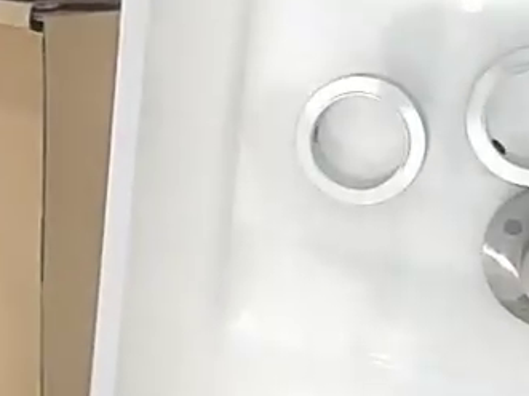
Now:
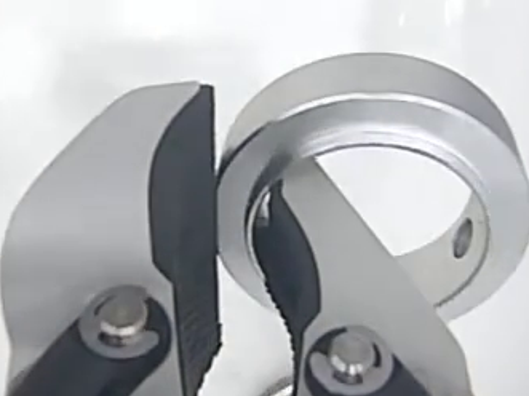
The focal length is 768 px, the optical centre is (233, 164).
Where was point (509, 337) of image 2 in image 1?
out of view
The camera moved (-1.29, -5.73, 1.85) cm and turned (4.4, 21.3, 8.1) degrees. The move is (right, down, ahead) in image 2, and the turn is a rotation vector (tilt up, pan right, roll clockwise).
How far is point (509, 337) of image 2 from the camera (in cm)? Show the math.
In image 1: out of view, so can't triangulate
Estimated depth: about 29.0 cm
